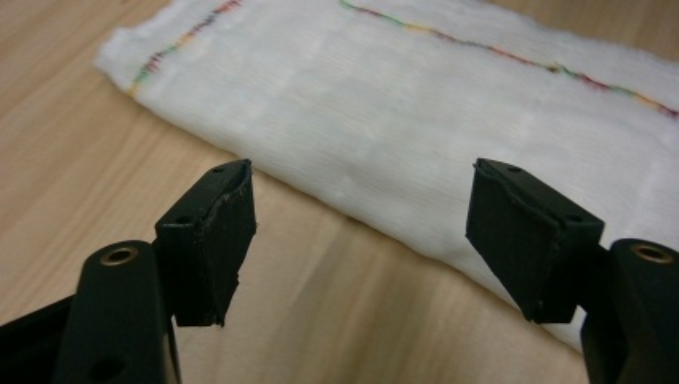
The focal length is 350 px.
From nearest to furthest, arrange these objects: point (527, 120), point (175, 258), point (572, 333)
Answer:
point (175, 258), point (572, 333), point (527, 120)

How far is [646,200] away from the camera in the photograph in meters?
0.129

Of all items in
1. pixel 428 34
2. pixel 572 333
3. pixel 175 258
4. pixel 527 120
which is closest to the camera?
pixel 175 258

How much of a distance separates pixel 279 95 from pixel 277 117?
1.2 cm

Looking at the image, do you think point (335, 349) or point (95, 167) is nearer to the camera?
point (335, 349)

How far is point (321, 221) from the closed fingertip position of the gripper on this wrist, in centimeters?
3.4

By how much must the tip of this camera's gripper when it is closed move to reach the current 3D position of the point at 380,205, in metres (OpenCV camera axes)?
(0.006, 0.003, 0.022)

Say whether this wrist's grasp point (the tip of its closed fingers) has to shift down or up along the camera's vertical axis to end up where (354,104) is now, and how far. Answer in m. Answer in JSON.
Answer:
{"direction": "up", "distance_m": 0.039}

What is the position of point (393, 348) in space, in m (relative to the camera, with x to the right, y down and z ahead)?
(0.018, 0.053, 0.119)

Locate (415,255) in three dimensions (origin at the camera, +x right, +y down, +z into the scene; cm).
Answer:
(2.9, 2.4, 13.2)

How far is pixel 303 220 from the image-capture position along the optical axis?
5.51 inches

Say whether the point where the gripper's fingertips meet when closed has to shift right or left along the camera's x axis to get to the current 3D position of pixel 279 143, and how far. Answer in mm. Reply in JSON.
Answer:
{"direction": "left", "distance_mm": 34}

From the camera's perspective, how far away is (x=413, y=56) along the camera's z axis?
0.160 m

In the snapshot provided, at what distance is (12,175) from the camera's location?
0.515 feet

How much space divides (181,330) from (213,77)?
0.350ft

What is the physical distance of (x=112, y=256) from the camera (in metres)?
0.068

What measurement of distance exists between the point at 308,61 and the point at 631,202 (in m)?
0.142

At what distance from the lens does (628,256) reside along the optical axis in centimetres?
6.4

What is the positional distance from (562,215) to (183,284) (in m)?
0.078

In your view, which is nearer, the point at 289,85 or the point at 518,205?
the point at 518,205

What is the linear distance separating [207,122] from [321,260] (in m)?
0.076

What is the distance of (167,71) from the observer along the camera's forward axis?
0.158 m

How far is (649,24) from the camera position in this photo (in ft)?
0.565

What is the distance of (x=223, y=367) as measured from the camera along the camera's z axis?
0.391ft

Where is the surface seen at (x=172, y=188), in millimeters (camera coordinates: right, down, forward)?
(-72, -2, 149)

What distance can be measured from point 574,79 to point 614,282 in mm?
130

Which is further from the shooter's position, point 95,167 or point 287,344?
point 95,167
